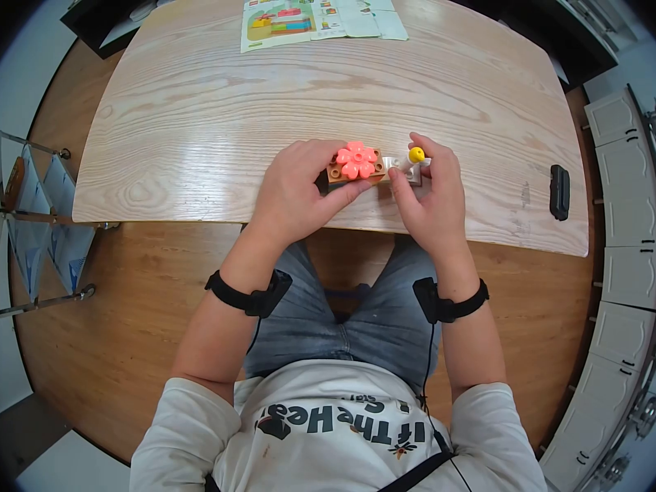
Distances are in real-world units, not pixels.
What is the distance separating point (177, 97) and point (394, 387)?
22.77 inches

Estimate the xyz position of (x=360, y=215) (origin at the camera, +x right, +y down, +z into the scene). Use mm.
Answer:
(40, -38, 317)

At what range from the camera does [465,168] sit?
0.33 meters

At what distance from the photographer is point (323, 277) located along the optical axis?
1120 millimetres

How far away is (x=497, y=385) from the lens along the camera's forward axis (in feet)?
0.84

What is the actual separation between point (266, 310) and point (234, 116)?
0.929 ft

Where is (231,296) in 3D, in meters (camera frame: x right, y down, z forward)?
(-0.111, 0.057, 0.271)

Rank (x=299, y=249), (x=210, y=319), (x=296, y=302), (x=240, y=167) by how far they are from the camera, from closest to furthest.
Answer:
(x=210, y=319) → (x=240, y=167) → (x=296, y=302) → (x=299, y=249)

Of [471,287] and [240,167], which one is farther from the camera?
[240,167]

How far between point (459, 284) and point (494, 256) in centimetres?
106.8

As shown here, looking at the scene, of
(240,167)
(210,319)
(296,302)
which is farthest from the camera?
(296,302)

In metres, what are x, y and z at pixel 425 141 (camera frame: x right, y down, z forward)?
(0.109, -0.119, 0.252)

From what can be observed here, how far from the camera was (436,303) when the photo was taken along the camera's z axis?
0.32m

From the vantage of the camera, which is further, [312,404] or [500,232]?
[500,232]

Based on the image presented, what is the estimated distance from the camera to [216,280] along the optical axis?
0.28 m

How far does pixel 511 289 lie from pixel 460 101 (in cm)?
114.5

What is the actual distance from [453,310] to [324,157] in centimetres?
24.6

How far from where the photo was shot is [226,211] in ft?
1.03

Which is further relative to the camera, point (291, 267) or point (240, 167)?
point (291, 267)

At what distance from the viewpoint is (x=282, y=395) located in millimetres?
300

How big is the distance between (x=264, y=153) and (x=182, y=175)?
0.13m

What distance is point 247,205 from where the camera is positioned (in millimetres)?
316

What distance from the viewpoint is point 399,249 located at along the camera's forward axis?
58.0 cm
